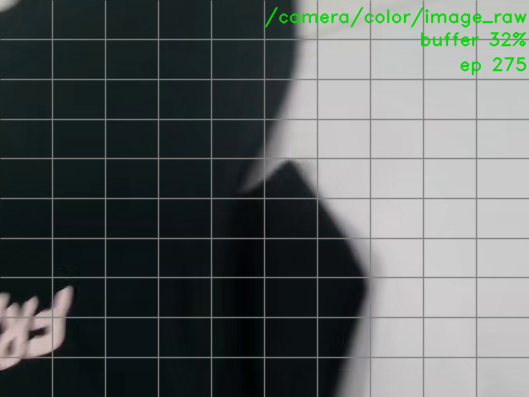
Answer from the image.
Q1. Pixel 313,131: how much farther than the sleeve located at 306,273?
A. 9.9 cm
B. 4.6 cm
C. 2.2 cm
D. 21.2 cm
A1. B

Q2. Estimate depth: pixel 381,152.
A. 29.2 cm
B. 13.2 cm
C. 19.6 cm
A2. A

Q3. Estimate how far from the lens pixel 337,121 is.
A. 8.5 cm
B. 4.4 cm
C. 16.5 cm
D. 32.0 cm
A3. D

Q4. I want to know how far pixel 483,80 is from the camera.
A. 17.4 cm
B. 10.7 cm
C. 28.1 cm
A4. C

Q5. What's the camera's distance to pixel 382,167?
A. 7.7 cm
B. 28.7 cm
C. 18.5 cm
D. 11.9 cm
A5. B

